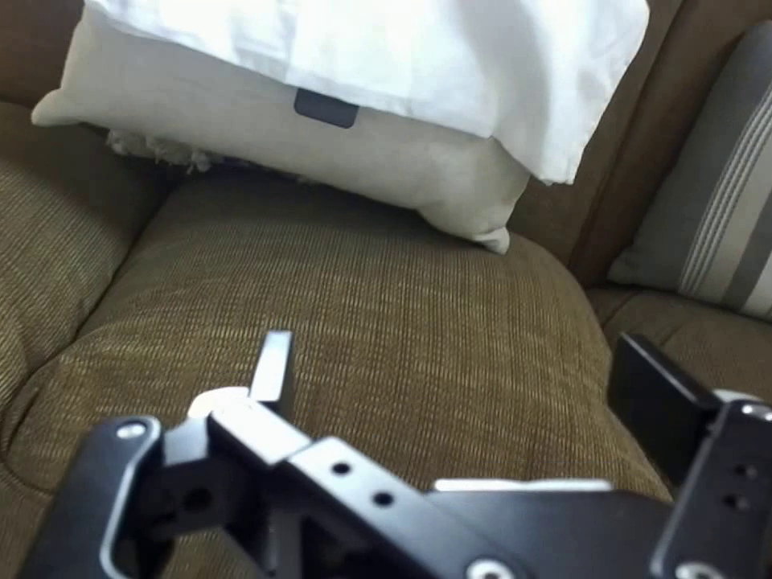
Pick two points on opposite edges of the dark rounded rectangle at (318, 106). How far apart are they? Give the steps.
Real size ≈ 4.6 cm
Opposite edges: (294, 99), (355, 119)
Size in the image = √((355 - 294)² + (119 - 99)²) = 64 px
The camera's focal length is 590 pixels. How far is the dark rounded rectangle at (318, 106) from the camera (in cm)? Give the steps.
Depth = focal length × real size / size in the image = 590 × 4.6 / 64 = 42.4 cm
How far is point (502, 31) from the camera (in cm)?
43.7
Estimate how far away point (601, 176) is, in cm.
75.6
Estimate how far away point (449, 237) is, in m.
0.599
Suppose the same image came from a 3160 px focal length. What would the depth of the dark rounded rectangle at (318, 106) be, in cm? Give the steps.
Depth = focal length × real size / size in the image = 3160 × 4.6 / 64 = 227.1 cm
